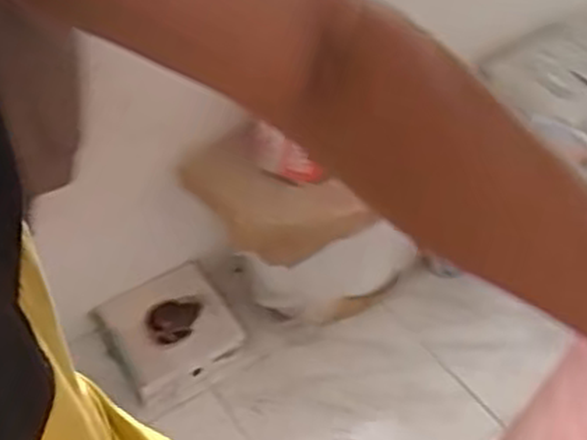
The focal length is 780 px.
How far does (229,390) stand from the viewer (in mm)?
1552

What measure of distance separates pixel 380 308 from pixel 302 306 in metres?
0.218

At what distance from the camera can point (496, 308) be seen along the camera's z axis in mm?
1661

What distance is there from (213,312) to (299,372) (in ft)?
0.722

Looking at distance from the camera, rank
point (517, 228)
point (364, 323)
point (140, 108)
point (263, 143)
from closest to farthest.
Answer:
point (517, 228), point (140, 108), point (263, 143), point (364, 323)

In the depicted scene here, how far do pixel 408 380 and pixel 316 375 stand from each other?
186 mm

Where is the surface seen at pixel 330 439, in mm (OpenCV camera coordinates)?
(70, 415, 1489)

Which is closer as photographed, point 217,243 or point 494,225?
point 494,225

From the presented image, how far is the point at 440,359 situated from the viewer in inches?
63.81

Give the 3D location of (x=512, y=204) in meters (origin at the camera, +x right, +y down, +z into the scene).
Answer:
(0.095, -0.007, 0.338)

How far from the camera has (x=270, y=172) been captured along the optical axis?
1.487m

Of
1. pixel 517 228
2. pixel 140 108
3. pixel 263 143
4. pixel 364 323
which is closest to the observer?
pixel 517 228

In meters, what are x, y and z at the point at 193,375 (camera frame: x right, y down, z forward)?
(-0.197, 0.307, 1.562)

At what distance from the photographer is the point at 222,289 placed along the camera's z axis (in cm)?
176.9

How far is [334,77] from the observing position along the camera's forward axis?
1.063ft

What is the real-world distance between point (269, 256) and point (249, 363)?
11.64 inches

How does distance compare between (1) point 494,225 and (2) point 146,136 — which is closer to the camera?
(1) point 494,225

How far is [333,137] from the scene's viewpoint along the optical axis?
34.2 centimetres

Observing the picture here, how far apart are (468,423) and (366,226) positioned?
0.431m

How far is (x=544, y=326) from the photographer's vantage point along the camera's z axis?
160.8cm

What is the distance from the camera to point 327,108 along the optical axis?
33.3 centimetres

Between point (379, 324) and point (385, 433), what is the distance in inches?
10.33

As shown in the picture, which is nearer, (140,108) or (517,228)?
(517,228)
